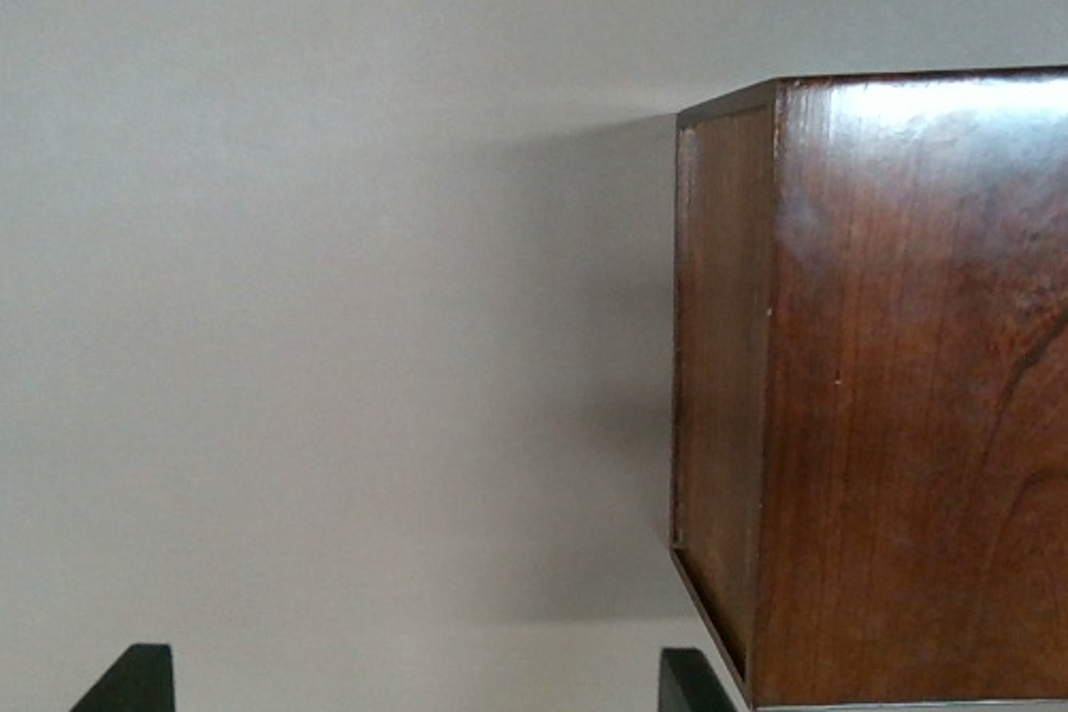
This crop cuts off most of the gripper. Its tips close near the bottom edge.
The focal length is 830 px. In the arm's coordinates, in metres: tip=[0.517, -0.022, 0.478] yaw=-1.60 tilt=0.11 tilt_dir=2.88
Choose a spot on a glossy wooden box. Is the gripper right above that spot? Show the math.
Glossy wooden box: pixel (909, 318)
Going straight down, the gripper lands at: (469, 340)
Error right in the image ≈ 0.229 m
Error up in the image ≈ 0.040 m
Image right, in the arm's axes = (cos(yaw), sin(yaw)) = (cos(-1.60), sin(-1.60)) = (-0.029, -1.000)
Image up, in the arm's axes = (-sin(yaw), cos(yaw)) = (1.000, -0.029)
Move = error right × image right + error up × image up = 0.229 × (-0.029, -1.000) + 0.040 × (1.000, -0.029) = (0.033, -0.230) m
Target = tip + move = (0.517, -0.022) + (0.033, -0.230) = (0.550, -0.252) m
Distance to move = √(0.033² + (-0.230)²) = 0.232 m
Lined up (within 0.02 m)? 0.232 ≥ 0.02, so no
